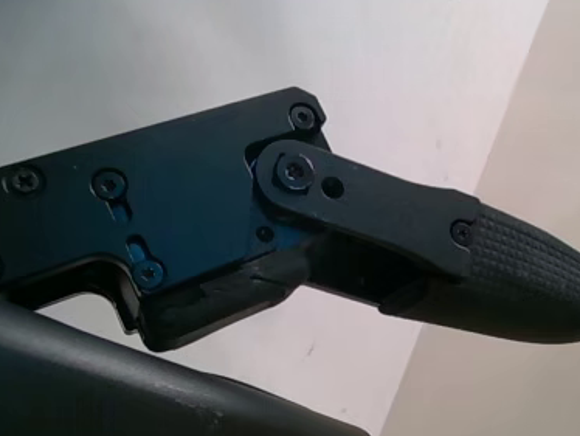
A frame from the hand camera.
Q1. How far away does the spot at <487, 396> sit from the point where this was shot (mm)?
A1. 590 mm.

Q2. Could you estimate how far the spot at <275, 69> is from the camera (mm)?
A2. 324 mm.

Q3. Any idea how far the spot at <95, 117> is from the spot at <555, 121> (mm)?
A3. 588 mm.

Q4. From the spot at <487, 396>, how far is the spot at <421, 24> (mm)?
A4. 366 mm.

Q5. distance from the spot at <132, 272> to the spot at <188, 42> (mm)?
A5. 213 mm.

